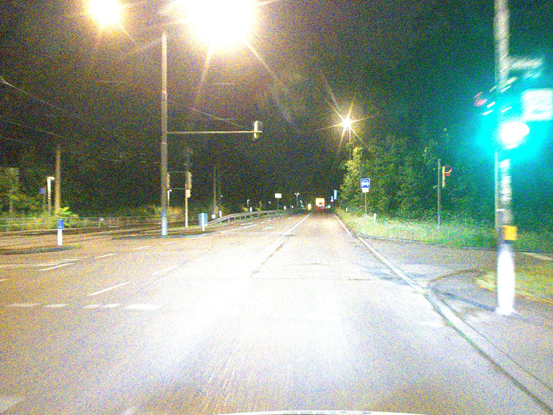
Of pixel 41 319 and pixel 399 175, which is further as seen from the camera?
pixel 399 175

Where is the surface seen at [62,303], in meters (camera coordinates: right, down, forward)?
(-3.51, 1.51, 9.33)

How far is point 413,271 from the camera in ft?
44.1

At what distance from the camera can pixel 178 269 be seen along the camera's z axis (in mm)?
13922

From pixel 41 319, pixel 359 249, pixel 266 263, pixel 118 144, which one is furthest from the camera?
pixel 118 144

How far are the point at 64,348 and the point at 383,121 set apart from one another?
3389cm

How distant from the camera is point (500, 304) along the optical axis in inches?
330

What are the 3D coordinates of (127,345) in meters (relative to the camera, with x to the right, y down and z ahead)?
(-1.66, 1.46, 6.30)

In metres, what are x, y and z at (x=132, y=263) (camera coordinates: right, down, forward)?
(-4.04, 1.49, 15.88)

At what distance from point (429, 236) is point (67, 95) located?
1538 inches

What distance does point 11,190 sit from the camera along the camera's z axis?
41.9 m

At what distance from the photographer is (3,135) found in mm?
49837

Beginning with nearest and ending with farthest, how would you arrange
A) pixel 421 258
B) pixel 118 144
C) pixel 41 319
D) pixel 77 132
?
pixel 41 319
pixel 421 258
pixel 77 132
pixel 118 144

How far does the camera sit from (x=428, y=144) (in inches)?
1247

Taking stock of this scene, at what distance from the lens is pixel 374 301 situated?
9.39m

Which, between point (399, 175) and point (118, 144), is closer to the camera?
point (399, 175)

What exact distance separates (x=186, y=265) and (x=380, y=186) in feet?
72.0

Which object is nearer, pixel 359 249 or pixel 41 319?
pixel 41 319

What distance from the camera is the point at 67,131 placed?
54.5 meters

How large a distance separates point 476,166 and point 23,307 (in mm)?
26178

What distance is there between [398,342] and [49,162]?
2042 inches

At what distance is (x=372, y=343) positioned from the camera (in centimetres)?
648

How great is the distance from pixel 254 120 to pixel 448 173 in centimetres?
894
